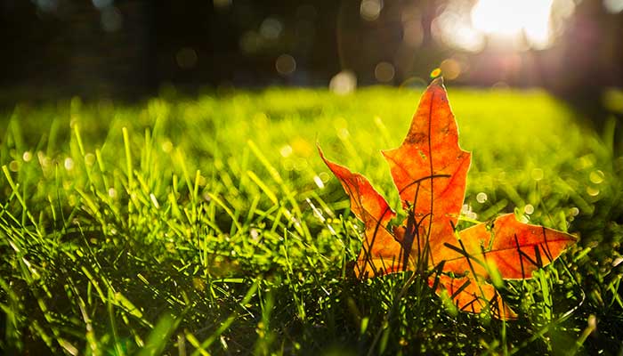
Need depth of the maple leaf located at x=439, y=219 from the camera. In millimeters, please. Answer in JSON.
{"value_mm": 277}
